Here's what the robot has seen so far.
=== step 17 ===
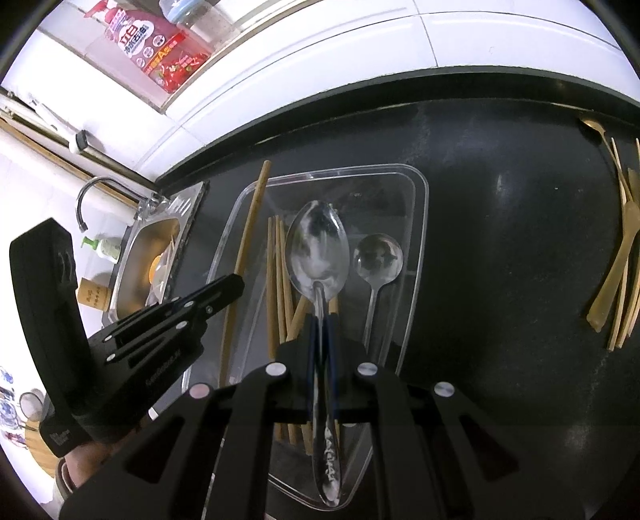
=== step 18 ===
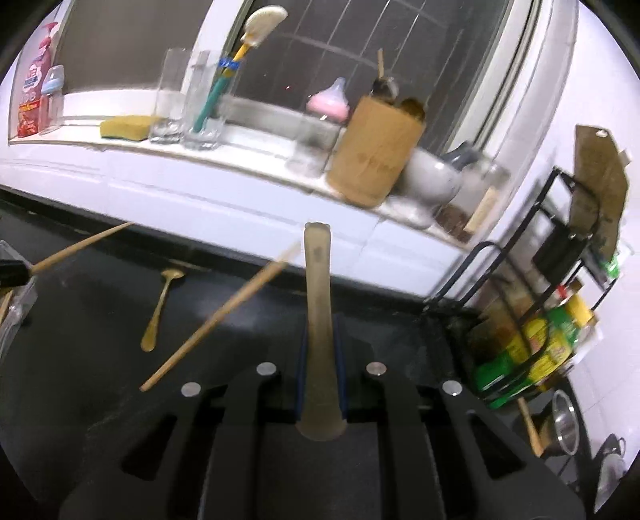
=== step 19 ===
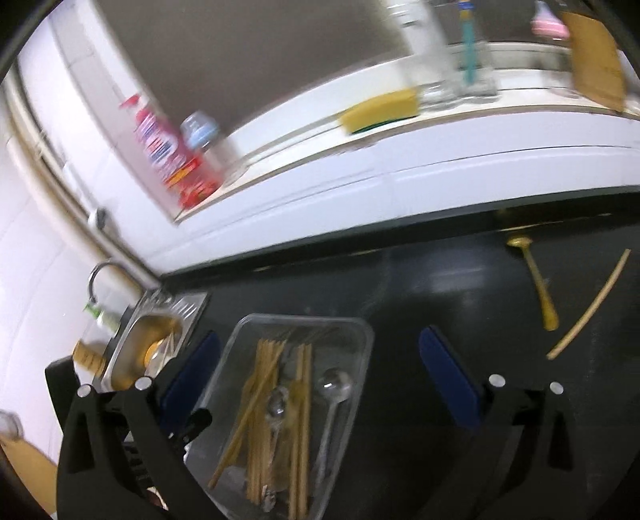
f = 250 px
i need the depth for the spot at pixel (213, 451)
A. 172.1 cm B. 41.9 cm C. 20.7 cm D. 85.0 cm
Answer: C
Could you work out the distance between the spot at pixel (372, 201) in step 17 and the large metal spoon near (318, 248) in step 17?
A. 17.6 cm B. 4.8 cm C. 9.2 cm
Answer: C
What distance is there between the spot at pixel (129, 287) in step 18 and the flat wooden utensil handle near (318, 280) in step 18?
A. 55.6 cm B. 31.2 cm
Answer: B
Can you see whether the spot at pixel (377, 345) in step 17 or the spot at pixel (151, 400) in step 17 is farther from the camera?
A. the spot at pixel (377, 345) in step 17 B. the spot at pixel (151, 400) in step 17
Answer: A
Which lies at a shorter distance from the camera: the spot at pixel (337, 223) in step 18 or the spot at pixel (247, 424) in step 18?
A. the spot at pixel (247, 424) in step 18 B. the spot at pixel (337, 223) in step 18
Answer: A
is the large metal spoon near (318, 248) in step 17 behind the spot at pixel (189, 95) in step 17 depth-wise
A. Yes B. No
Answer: B
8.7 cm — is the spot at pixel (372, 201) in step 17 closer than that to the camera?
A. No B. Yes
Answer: A
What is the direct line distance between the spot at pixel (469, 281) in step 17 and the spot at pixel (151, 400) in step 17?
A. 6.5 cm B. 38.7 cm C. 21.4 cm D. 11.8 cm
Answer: C
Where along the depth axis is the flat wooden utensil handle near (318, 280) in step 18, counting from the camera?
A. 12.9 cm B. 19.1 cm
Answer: A
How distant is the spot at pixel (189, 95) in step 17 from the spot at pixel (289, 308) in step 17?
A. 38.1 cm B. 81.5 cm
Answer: A
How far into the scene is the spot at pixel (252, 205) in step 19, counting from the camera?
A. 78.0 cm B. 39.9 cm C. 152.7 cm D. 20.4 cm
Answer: B
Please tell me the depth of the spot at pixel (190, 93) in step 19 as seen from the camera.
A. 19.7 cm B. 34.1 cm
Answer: B
